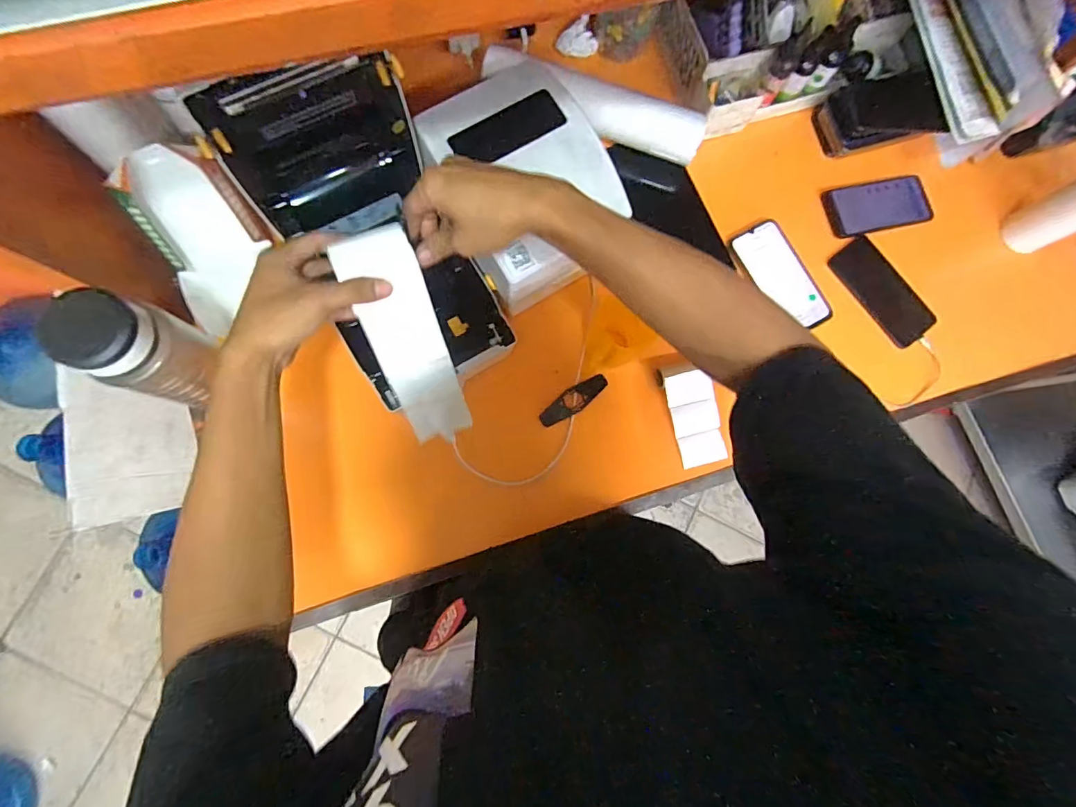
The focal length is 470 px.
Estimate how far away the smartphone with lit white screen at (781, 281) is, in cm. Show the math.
Endpoints: (749, 228), (814, 328)
Real size: about 17.4 cm
Apparent size = sqrt((814 - 749)^2 + (328 - 228)^2) = 119 px
Distance = focal length * real size / apparent size = 470 * 17.4 / 119 = 68.7 cm
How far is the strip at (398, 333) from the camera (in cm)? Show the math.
Endpoints: (360, 233), (453, 436)
Real size: about 21.1 cm
Apparent size = sqrt((453 - 360)^2 + (436 - 233)^2) = 223 px
Distance = focal length * real size / apparent size = 470 * 21.1 / 223 = 44.5 cm
